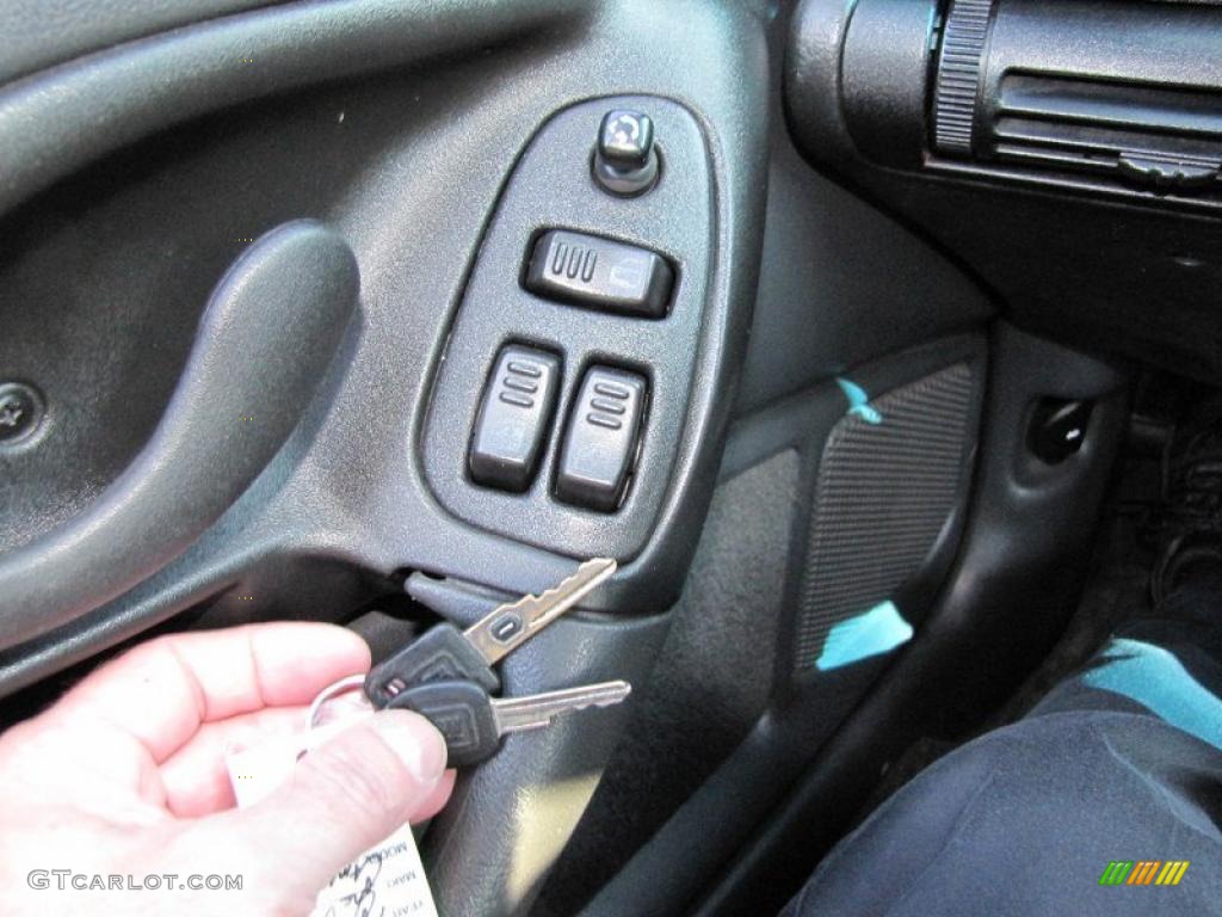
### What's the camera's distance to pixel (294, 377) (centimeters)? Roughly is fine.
48 centimeters

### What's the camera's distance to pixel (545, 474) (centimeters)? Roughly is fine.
49 centimeters

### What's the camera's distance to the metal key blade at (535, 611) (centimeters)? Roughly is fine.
47 centimeters

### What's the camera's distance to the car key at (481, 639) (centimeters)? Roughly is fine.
47 centimeters

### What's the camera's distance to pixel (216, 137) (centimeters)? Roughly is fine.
45 centimeters

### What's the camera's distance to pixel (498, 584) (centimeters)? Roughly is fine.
48 centimeters

